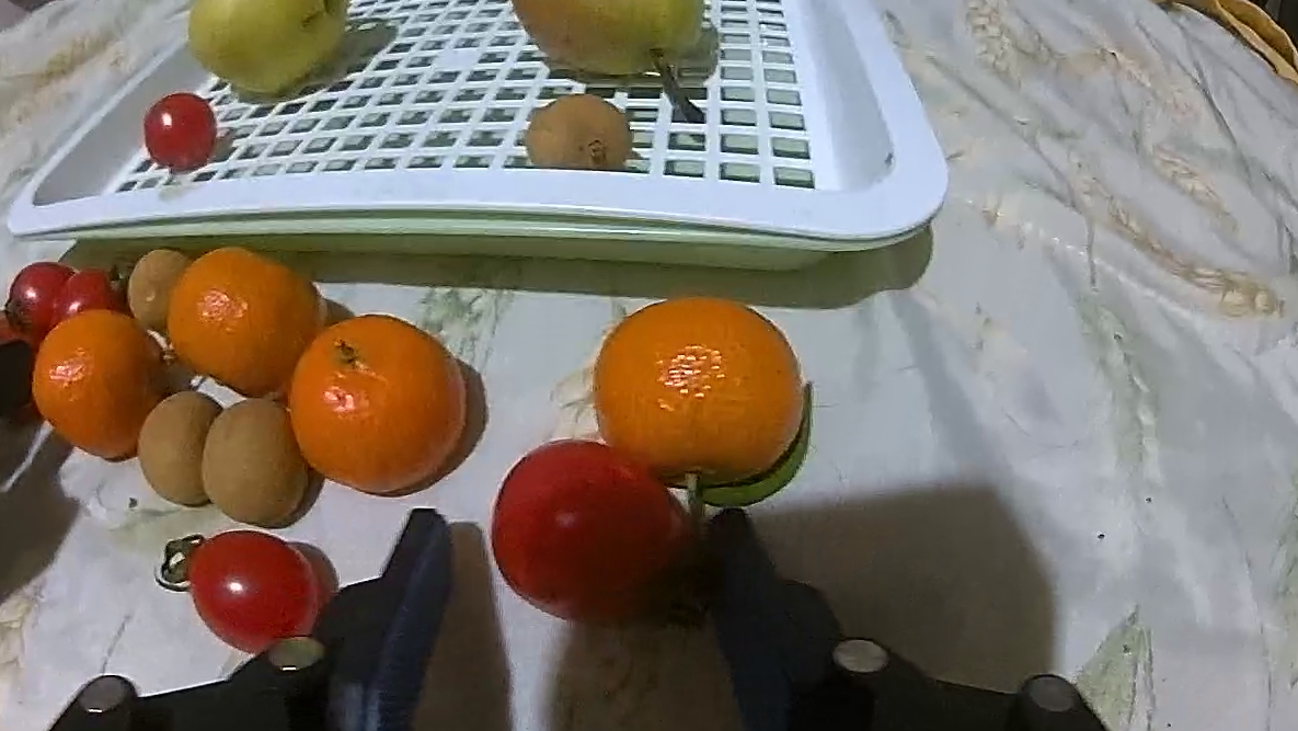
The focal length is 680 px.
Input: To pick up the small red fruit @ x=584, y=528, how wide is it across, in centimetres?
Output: 3.1 cm
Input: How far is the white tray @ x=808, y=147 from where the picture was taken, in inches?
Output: 7.4 in
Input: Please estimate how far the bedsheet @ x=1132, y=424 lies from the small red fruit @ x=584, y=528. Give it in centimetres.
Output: 13.4 cm
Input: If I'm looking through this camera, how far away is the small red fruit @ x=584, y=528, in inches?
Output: 4.0 in
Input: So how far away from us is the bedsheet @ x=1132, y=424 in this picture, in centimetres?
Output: 12.0 cm
